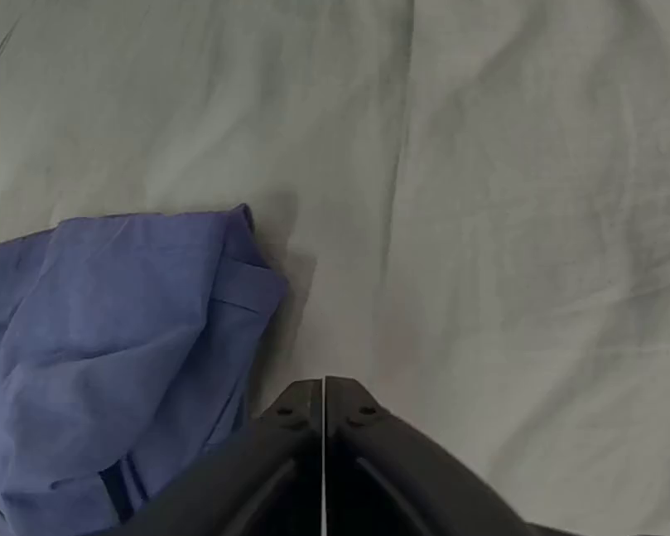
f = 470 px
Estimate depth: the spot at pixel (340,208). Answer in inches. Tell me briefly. 8.1 inches, roughly.
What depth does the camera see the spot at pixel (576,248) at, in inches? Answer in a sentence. It's roughly 6.6 inches from the lens.
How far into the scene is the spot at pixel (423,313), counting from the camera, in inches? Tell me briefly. 7.1 inches or so.
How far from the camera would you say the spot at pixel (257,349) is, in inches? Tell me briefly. Estimated at 7.6 inches.
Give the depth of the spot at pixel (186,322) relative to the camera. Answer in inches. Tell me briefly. Looks like 7.8 inches.
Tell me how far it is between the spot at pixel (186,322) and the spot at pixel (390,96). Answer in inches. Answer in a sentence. I'd say 5.6 inches.
